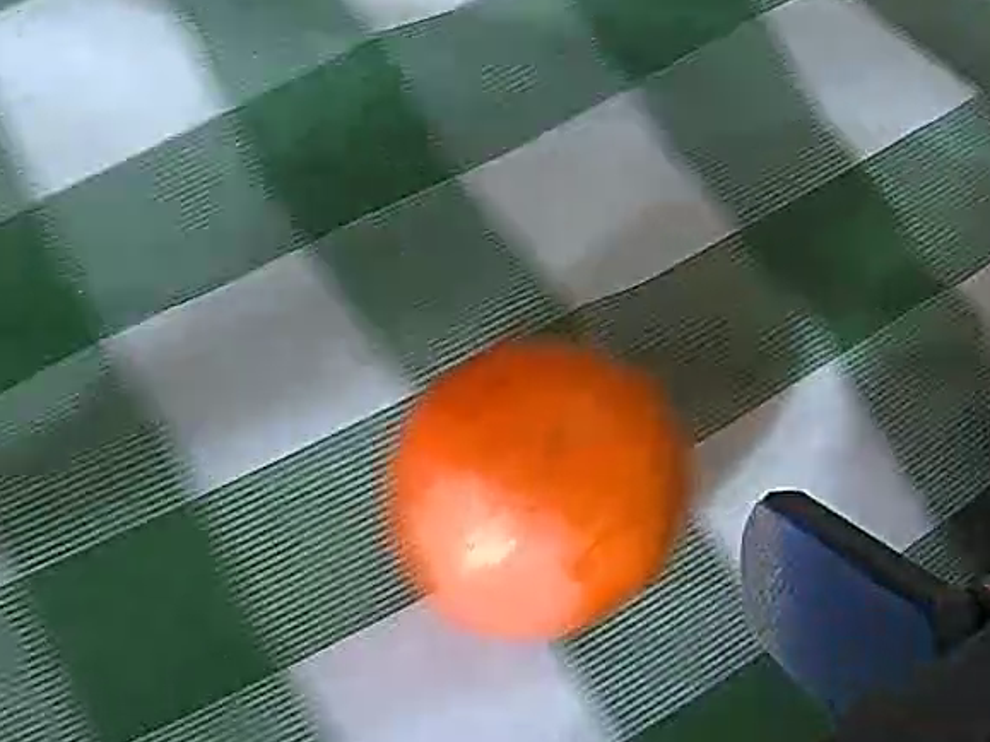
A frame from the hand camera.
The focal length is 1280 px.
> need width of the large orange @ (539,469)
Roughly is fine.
0.04 m or so.
